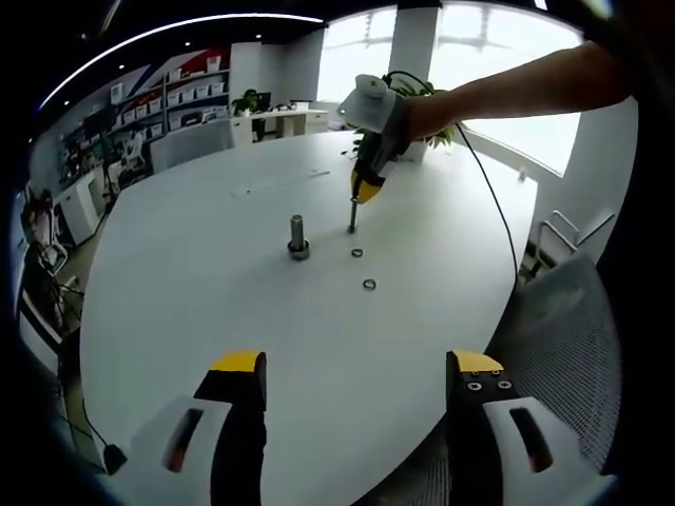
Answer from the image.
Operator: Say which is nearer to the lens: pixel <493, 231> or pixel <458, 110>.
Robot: pixel <458, 110>
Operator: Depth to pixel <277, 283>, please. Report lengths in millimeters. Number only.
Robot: 298
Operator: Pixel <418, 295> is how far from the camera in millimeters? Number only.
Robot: 303
